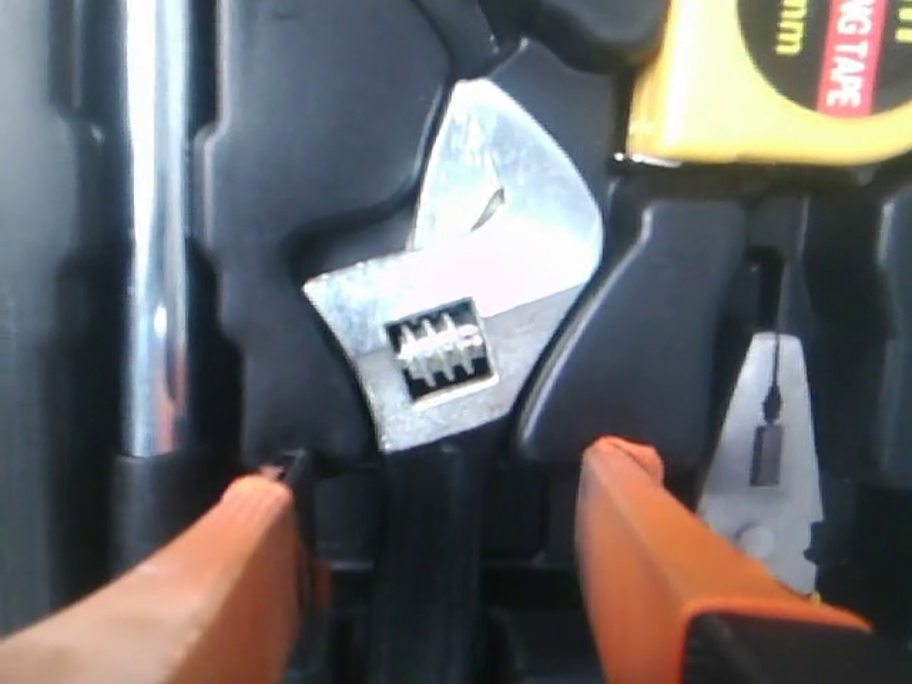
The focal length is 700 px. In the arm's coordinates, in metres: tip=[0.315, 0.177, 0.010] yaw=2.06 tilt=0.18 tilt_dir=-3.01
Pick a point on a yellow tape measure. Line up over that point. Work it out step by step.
Yellow tape measure: at (755, 73)
Where the gripper would land: (450, 496)
Offset right in the image ≈ 0.046 m
Offset up in the image ≈ 0.071 m
Image right, in the arm's axes = (cos(yaw), sin(yaw)) = (cos(2.06), sin(2.06)) = (-0.470, 0.883)
Image up, in the arm's axes = (-sin(yaw), cos(yaw)) = (-0.883, -0.470)
Move = offset right × image right + offset up × image up = 0.046 × (-0.470, 0.883) + 0.071 × (-0.883, -0.470) = (-0.084, 0.007) m
Goal = tip + move = (0.315, 0.177) + (-0.084, 0.007) = (0.231, 0.184) m
Length of the move = √((-0.084)² + 0.007²) = 0.084 m
Lined up before the move (within 0.02 m)? 0.084 ≥ 0.02, so no
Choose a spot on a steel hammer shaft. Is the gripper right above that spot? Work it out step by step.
Steel hammer shaft: at (150, 214)
Where the gripper would land: (450, 496)
Offset right in the image ≈ -0.048 m
Offset up in the image ≈ 0.047 m
Image right, in the arm's axes = (cos(yaw), sin(yaw)) = (cos(2.06), sin(2.06)) = (-0.470, 0.883)
Image up, in the arm's axes = (-sin(yaw), cos(yaw)) = (-0.883, -0.470)
Move = offset right × image right + offset up × image up = -0.048 × (-0.470, 0.883) + 0.047 × (-0.883, -0.470) = (-0.019, -0.064) m
Goal = tip + move = (0.315, 0.177) + (-0.019, -0.064) = (0.296, 0.113) m
Length of the move = √((-0.019)² + (-0.064)²) = 0.067 m
Lined up (within 0.02 m)? 0.067 ≥ 0.02, so no
